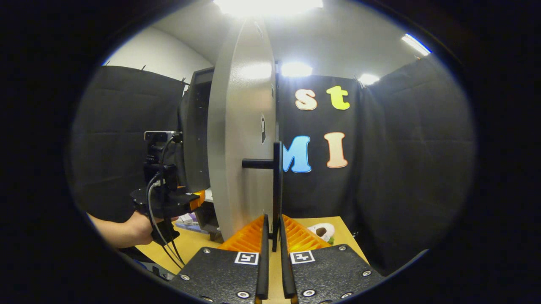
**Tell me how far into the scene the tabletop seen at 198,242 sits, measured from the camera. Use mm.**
495 mm from the camera.

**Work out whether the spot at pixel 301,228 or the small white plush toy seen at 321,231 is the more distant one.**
The small white plush toy seen at 321,231.

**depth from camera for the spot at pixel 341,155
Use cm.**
Estimated at 93.4 cm.

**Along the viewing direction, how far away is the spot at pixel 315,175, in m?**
About 0.932 m from the camera.

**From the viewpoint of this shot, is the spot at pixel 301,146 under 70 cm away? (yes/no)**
No.

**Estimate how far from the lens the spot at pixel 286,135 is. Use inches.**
That's 40.7 in.

